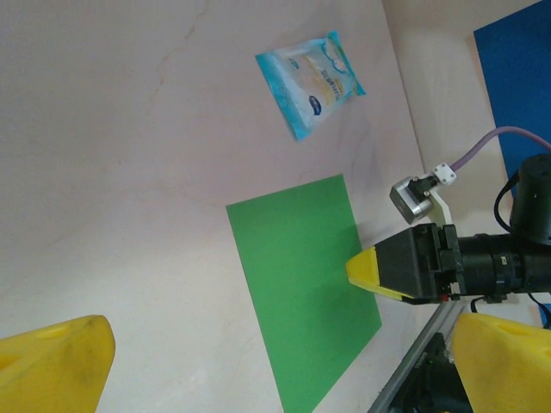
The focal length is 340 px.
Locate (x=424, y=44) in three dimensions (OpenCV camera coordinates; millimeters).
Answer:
(308, -336, 697)

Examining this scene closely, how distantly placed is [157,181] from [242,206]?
0.077 metres

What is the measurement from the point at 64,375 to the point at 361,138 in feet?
1.484

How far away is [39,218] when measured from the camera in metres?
0.172

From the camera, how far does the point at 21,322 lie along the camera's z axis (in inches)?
6.27

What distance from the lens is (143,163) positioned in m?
0.221

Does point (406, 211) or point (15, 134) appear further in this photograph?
point (406, 211)

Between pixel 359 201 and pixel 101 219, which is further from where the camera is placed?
pixel 359 201

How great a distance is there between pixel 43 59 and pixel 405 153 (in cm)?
54.6

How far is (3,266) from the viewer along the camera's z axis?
0.519ft

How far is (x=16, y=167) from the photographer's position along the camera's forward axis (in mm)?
169

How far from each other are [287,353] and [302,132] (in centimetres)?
21.5

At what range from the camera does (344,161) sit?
0.426 metres

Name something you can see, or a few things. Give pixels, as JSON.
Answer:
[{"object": "thin lilac cable", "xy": [488, 137]}]

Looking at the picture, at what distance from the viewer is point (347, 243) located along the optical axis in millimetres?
395

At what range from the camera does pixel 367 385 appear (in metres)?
0.374

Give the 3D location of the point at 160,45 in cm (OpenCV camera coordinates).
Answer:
(-8.5, -11.9, 24.8)

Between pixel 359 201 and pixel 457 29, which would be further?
pixel 457 29
